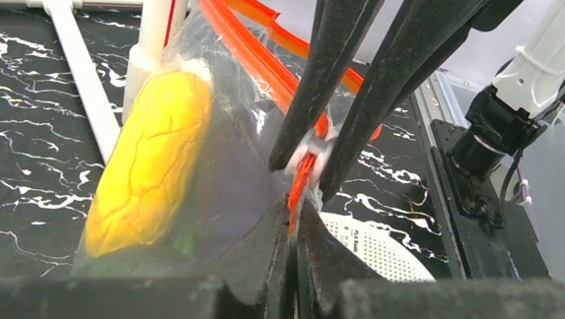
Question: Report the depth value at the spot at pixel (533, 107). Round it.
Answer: 19 inches.

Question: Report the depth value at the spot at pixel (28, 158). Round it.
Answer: 16 inches.

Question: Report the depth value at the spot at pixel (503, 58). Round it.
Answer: 32 inches.

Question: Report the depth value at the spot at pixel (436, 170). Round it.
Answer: 23 inches.

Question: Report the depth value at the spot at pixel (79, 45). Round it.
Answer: 20 inches.

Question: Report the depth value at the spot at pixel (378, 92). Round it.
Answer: 4 inches.

